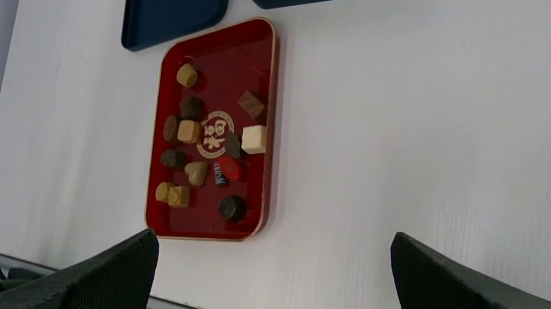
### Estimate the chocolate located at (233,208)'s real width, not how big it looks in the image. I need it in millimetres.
Roughly 29 mm

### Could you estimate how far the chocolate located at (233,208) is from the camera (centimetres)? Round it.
Roughly 39 cm

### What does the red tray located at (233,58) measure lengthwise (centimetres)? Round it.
Roughly 24 cm

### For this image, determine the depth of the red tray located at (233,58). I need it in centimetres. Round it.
Roughly 44 cm

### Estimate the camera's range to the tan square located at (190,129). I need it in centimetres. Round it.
Roughly 45 cm

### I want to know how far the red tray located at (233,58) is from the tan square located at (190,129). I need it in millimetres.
Roughly 96 mm

